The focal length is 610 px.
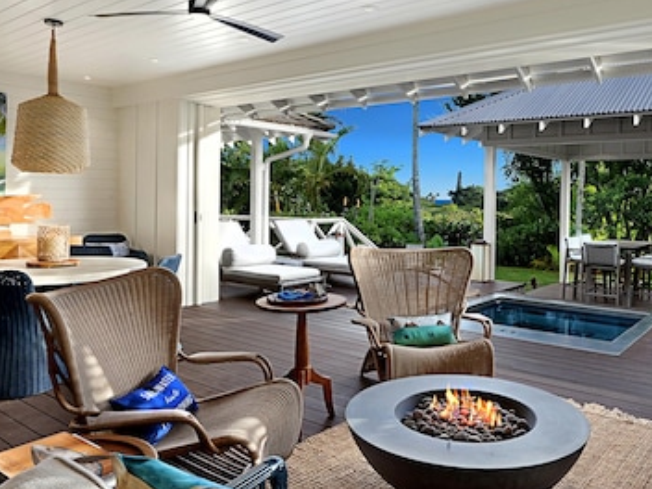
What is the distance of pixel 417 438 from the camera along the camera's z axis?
7.95ft

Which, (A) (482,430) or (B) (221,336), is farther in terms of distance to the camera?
(B) (221,336)

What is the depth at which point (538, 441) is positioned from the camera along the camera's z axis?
2.33 metres

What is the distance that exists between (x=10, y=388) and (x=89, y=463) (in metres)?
3.12

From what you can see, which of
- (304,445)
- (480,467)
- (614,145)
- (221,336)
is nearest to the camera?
(480,467)

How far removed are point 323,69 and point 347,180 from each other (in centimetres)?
1141

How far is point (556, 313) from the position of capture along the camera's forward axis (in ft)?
24.8

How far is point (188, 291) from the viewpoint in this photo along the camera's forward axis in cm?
784

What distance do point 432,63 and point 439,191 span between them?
13.6m

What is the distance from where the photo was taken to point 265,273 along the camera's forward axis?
26.9 ft

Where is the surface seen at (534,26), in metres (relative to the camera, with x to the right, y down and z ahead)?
(1.54, -1.61, 4.36)

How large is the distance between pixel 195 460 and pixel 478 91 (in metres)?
5.31

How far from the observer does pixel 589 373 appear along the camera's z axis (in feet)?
15.3

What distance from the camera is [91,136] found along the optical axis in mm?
8261

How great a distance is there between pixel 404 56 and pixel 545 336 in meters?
3.03

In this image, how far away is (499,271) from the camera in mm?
15100

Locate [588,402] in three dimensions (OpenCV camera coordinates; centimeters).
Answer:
(176, 106, 394)

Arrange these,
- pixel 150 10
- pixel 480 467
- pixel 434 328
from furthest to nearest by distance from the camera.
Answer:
pixel 150 10 → pixel 434 328 → pixel 480 467

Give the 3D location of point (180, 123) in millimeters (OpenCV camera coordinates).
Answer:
(-1756, -1494, 7762)

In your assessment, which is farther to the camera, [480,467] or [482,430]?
[482,430]

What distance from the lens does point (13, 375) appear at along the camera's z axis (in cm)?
444

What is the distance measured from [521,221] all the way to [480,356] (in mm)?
12345

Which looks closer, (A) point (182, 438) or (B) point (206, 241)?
(A) point (182, 438)
